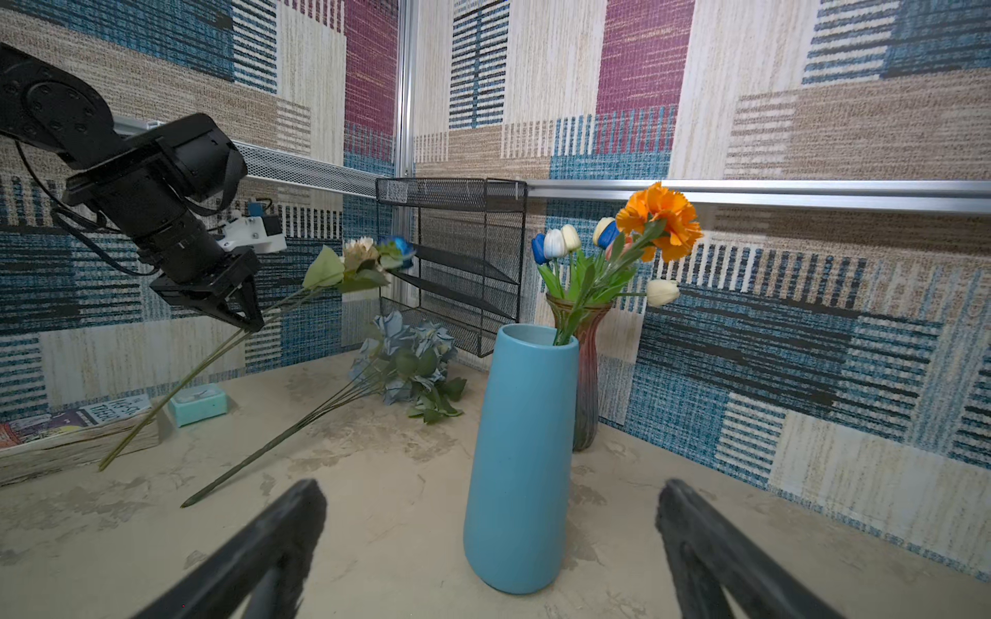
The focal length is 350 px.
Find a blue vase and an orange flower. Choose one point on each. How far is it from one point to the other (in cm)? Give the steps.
Blue vase: pixel (521, 469), depth ≈ 29.0 cm
Orange flower: pixel (652, 205), depth ≈ 32.7 cm
Offset in the image plane ≈ 25.1 cm
Depth offset = 32.7 − 29.0 = 3.7 cm
Distance = √(offset in the image plane² + depth offset²) = √(25.1² + 3.7²) = 25.4 cm
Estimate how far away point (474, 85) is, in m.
0.76
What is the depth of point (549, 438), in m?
0.29
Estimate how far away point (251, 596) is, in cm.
7.9
